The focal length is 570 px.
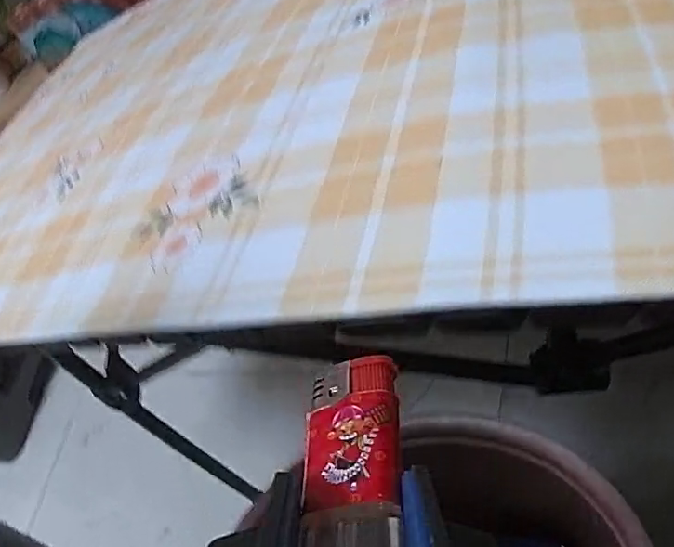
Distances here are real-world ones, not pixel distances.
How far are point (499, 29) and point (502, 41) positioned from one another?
0.041 ft

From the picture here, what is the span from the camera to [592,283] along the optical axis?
141 millimetres

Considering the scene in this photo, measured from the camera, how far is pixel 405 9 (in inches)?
11.76

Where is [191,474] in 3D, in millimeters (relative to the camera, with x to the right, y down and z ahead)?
(-218, 293, 794)

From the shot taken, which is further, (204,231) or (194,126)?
(194,126)

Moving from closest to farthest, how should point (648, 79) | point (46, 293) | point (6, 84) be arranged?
point (648, 79) < point (46, 293) < point (6, 84)

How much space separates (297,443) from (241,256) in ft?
1.926

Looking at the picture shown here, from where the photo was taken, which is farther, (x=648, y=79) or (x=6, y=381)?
(x=6, y=381)

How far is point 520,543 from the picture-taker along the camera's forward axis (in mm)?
328

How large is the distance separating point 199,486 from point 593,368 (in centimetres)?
63.4

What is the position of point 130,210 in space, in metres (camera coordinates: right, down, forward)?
(-0.107, -0.035, 0.285)

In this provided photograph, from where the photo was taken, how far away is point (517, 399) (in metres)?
0.653

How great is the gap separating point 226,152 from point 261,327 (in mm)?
120

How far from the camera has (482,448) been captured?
0.977 feet

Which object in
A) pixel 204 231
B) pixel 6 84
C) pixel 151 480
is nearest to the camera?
pixel 204 231

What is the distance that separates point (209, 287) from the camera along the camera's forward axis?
212 mm

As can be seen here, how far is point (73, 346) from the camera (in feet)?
0.799

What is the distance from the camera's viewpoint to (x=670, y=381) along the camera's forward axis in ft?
1.898

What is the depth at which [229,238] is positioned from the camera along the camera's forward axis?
226mm

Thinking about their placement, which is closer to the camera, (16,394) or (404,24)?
(404,24)

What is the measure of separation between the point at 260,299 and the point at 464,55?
0.469ft

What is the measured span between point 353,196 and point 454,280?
60 millimetres

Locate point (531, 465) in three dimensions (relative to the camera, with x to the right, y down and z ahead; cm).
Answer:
(10.4, 10.0, 27.9)
